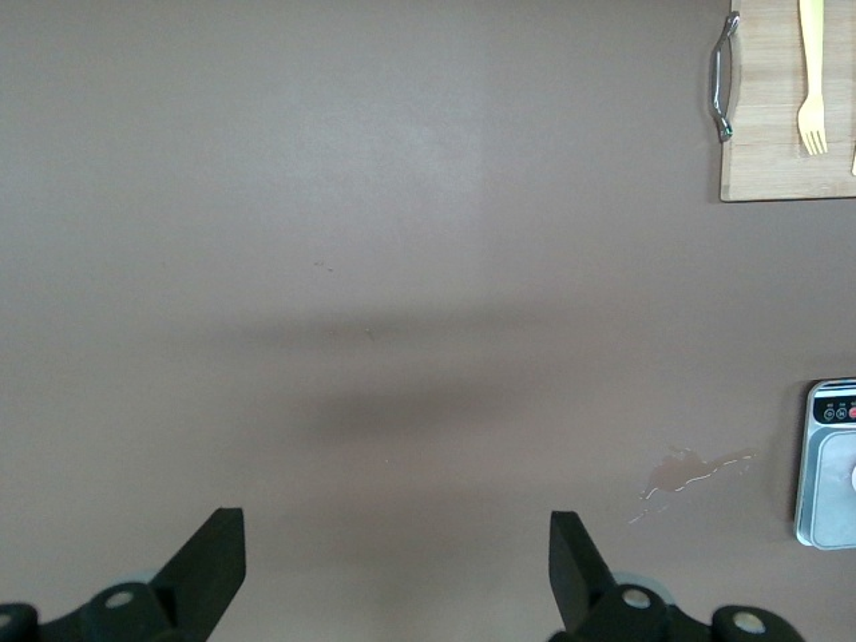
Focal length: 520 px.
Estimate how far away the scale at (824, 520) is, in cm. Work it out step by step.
Actual span ≈ 19.8 cm
Edge pixels: (825, 381), (825, 549)
Span in pixels = 549 - 381 = 168 px
Depth = focal length * actual span / span in pixels = 520 * 19.8 / 168 = 61.3 cm
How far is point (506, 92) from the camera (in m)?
0.502
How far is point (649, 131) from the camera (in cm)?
52.0
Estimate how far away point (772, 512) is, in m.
0.621
